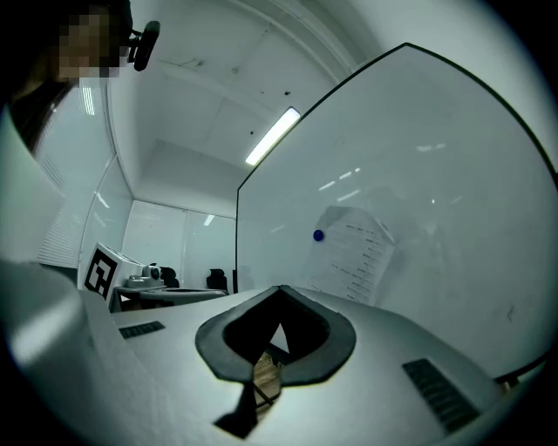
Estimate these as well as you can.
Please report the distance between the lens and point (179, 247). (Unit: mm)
2141 millimeters
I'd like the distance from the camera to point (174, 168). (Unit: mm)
2412 millimeters
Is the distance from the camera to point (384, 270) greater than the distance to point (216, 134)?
No
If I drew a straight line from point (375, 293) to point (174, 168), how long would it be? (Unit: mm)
3668 millimeters
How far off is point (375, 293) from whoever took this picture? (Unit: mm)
209 millimeters
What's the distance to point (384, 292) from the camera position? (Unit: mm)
196 millimeters
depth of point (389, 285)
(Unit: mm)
193 millimeters
